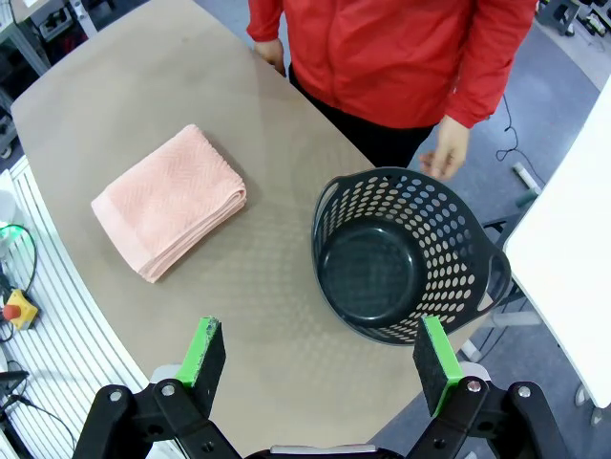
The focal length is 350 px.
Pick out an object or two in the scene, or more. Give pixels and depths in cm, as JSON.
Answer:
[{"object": "towel", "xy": [169, 201], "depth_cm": 57.6}]

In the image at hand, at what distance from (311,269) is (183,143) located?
13.16 inches

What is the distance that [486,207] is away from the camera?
1.705 m

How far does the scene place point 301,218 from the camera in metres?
0.645

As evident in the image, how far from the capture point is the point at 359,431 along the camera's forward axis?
1.821 ft

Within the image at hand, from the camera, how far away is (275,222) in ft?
2.099

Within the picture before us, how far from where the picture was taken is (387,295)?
61.8cm

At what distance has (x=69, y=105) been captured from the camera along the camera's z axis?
67.7cm

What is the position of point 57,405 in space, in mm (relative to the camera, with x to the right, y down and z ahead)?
(-631, 433, 632)

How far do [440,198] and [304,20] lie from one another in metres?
0.402

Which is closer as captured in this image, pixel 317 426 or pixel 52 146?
pixel 317 426

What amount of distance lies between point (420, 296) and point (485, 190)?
56.10 inches

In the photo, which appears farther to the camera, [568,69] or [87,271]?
[568,69]

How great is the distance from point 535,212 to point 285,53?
1.639 metres

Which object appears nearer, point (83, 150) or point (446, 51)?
point (446, 51)

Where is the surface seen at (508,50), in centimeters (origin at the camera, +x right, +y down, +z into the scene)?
(34.1, -31.2, 45.3)

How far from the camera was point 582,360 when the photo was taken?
2.004 ft

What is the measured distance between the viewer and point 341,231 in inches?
24.96
